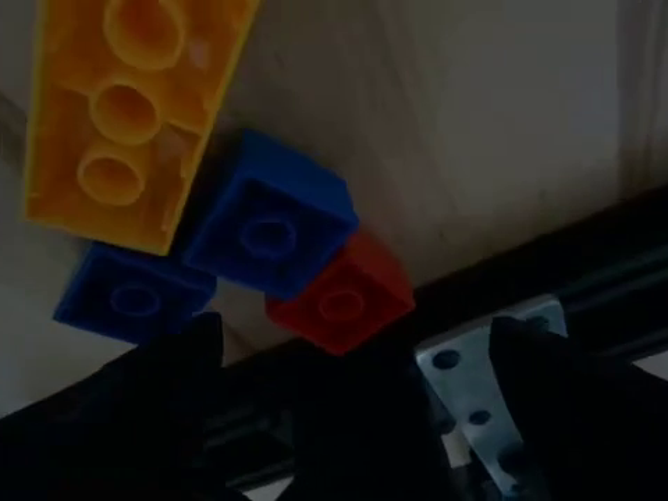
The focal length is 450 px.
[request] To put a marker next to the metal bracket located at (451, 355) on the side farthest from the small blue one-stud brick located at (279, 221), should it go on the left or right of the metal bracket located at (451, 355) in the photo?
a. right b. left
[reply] a
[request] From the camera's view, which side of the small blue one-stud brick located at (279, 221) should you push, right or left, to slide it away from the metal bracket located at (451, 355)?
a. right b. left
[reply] a
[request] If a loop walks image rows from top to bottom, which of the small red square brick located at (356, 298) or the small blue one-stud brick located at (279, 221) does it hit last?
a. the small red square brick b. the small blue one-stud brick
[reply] a
